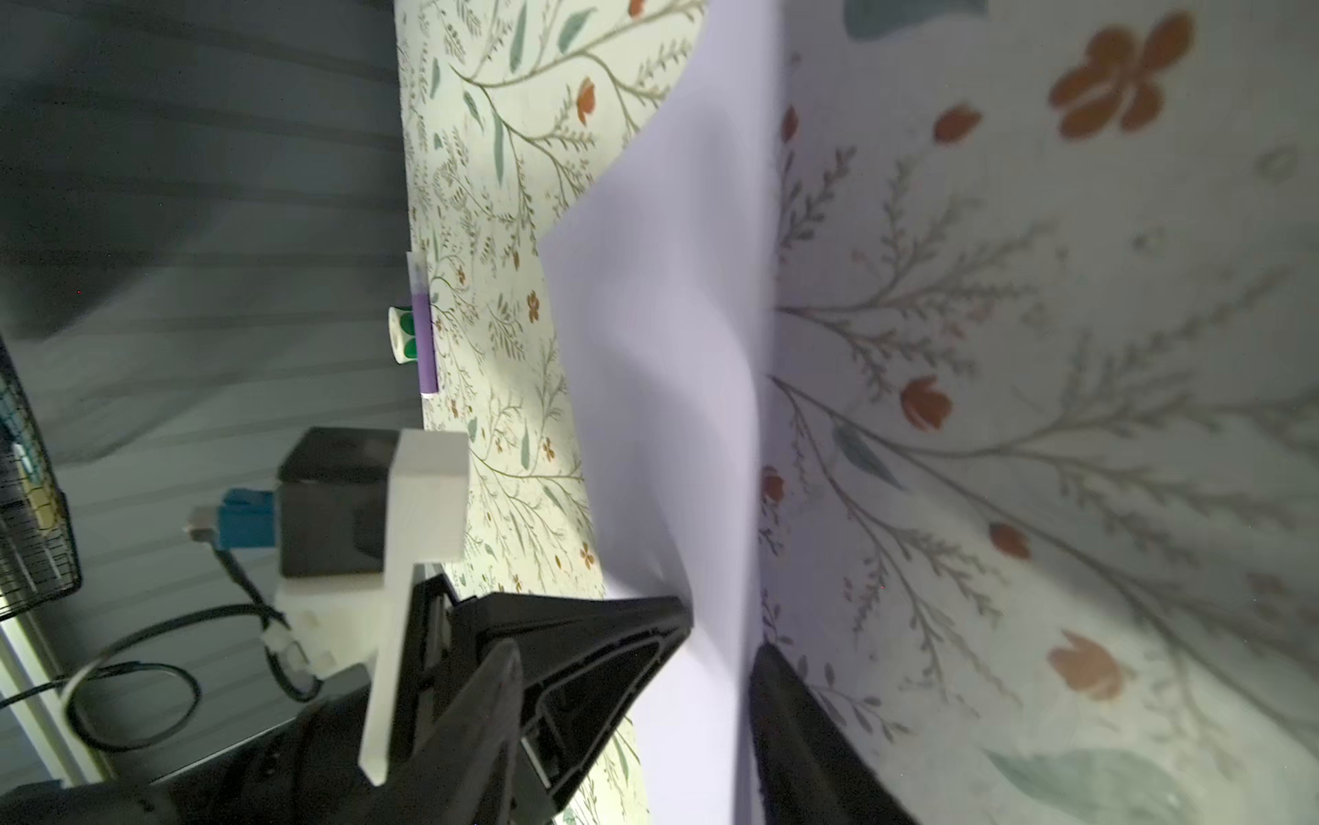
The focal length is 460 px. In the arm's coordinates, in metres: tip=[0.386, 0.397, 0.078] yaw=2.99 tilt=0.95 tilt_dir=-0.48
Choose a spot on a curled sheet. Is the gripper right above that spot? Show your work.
Curled sheet: pixel (657, 262)
Going straight down, the gripper lands at: (829, 561)
Gap right in the picture ≈ -0.077 m
Gap up in the picture ≈ 0.083 m
Picture right, in the arm's axes = (cos(yaw), sin(yaw)) = (cos(2.99), sin(2.99)) = (-0.989, 0.151)
Picture up, in the arm's axes = (-sin(yaw), cos(yaw)) = (-0.151, -0.989)
Move = gap right × picture right + gap up × picture up = -0.077 × (-0.989, 0.151) + 0.083 × (-0.151, -0.989) = (0.064, -0.094) m
Target = tip + move = (0.386, 0.397) + (0.064, -0.094) = (0.450, 0.303) m
Length of the move = √(0.064² + (-0.094)²) = 0.114 m
Lined up (within 0.02 m)? 0.114 ≥ 0.02, so no
